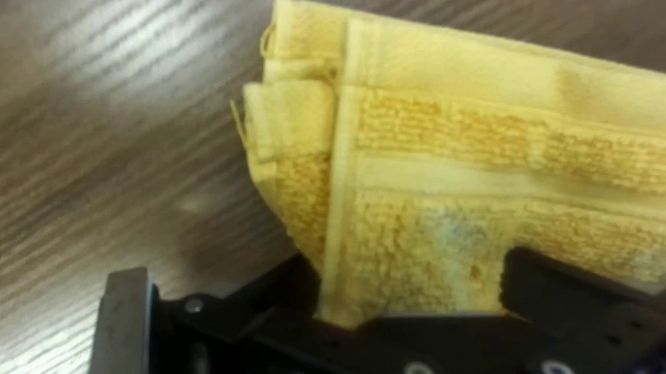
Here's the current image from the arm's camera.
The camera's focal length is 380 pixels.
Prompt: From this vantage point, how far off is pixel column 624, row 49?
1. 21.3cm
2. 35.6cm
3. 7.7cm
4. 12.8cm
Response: 4. 12.8cm

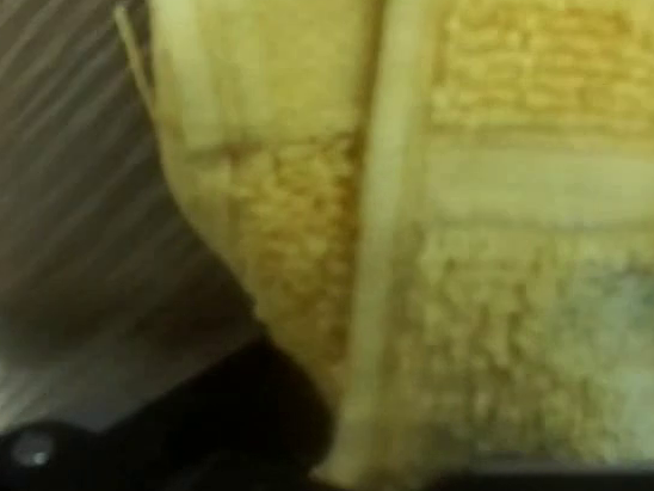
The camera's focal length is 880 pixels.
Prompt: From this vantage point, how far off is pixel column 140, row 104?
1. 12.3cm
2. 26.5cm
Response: 1. 12.3cm

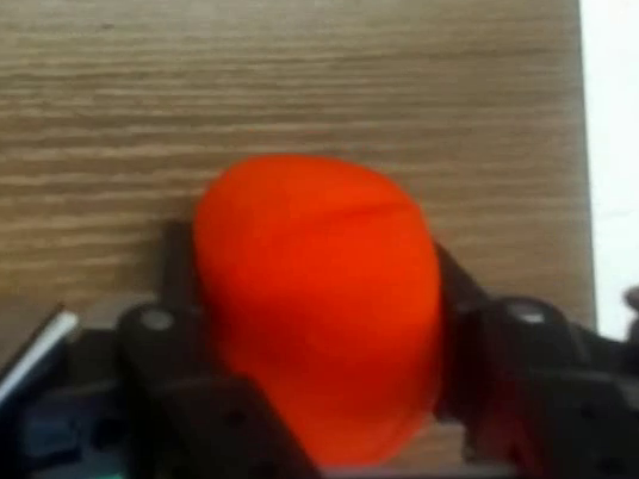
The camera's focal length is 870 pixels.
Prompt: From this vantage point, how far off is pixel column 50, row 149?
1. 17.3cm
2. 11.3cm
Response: 1. 17.3cm

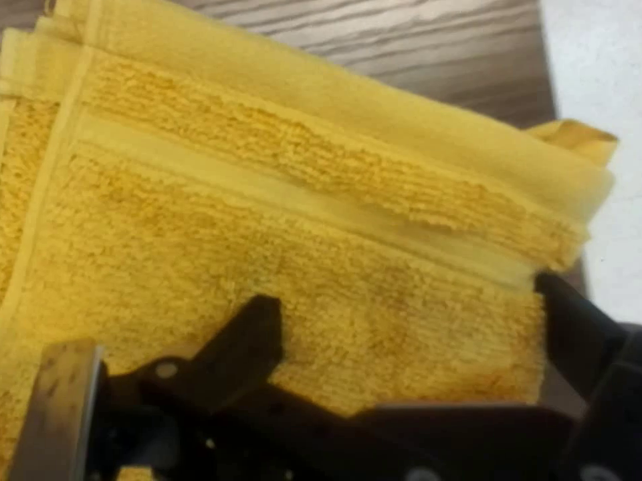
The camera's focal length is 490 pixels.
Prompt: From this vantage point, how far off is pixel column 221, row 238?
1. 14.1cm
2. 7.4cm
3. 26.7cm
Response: 1. 14.1cm

